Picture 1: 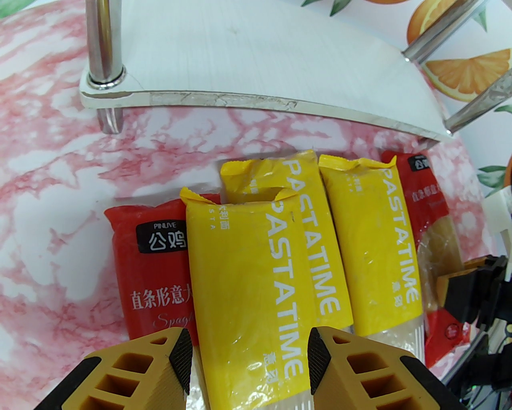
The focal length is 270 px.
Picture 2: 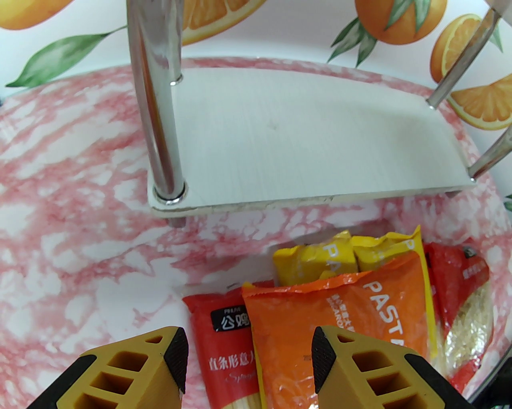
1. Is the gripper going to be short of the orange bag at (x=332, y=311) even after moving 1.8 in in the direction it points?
yes
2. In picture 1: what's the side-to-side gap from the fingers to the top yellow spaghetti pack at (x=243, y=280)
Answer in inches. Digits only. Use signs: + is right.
0.2
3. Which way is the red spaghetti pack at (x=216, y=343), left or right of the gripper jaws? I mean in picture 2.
left
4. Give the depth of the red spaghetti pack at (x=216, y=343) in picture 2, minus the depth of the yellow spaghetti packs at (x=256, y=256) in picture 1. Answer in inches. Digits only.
1.4
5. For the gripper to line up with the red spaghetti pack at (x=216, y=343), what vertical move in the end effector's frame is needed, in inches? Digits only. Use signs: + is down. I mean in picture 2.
4.6
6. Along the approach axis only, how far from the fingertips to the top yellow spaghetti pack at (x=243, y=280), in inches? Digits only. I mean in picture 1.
2.5
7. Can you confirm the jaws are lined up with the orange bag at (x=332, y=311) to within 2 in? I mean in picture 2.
no
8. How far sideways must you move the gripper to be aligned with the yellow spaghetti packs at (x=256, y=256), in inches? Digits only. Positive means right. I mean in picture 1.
0.5
